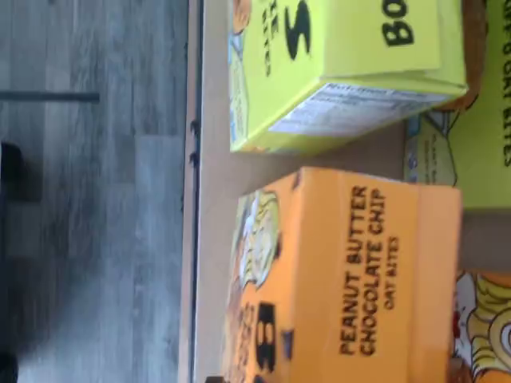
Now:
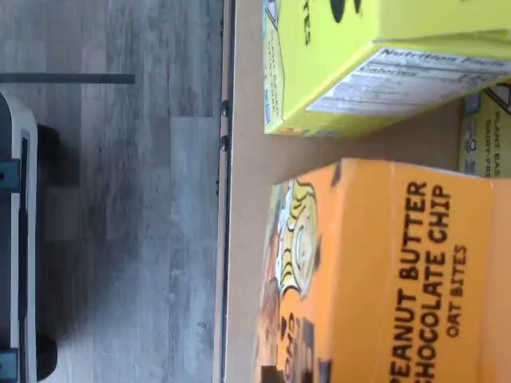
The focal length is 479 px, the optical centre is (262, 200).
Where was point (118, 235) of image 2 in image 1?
[81, 252]
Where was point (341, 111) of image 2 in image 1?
[298, 132]
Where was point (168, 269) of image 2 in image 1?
[132, 284]
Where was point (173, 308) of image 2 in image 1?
[137, 325]
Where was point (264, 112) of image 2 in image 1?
[230, 132]
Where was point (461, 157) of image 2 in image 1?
[405, 173]
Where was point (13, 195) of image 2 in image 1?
out of view
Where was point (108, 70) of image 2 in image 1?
[73, 88]
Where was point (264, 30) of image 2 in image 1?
[230, 60]
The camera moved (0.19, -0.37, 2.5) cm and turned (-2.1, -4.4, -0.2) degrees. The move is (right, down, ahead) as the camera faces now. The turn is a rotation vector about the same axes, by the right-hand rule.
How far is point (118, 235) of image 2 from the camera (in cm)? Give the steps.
Same point in image 1: (81, 252)
Lens distortion: small
Corrected for the turn = (81, 252) rotated by (2.1, 4.4, 0.2) degrees = (122, 233)
Shift in x = 122 − 118 = 4 px, too small to triangulate
Estimated depth ≈ 95.8 cm
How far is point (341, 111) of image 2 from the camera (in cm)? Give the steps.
Same point in image 1: (298, 132)
Lens distortion: small
Corrected for the turn = (298, 132) rotated by (2.1, 4.4, 0.2) degrees = (336, 113)
Shift in x = 336 − 341 = -5 px, too small to triangulate
Estimated depth ≈ 18.5 cm
